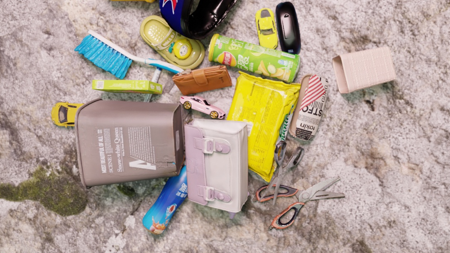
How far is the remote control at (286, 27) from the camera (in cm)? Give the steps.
Opposite edges: (283, 2), (292, 54)
Real span across the view ≈ 13.0 cm
Apparent span = √((292 - 283)² + (54 - 2)²) = 53 px
Focal length ≈ 380 px
Depth = focal length · real span / apparent span = 380 · 13.0 / 53 = 93.2 cm
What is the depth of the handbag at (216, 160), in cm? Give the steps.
Opposite edges: (216, 120), (216, 208)
Real span across the view ≈ 20.6 cm
Apparent span = 208 - 120 = 88 px
Depth = focal length · real span / apparent span = 380 · 20.6 / 88 = 89.0 cm
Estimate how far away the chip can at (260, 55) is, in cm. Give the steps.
Opposite edges: (209, 46), (298, 70)
Real span across the view ≈ 22.7 cm
Apparent span = √((298 - 209)² + (70 - 46)²) = 92 px
Depth = focal length · real span / apparent span = 380 · 22.7 / 92 = 93.8 cm
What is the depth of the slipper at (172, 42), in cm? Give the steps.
Opposite edges: (140, 24), (201, 62)
Real span across the view ≈ 18.1 cm
Apparent span = √((201 - 140)² + (62 - 24)²) = 72 px
Depth = focal length · real span / apparent span = 380 · 18.1 / 72 = 95.5 cm
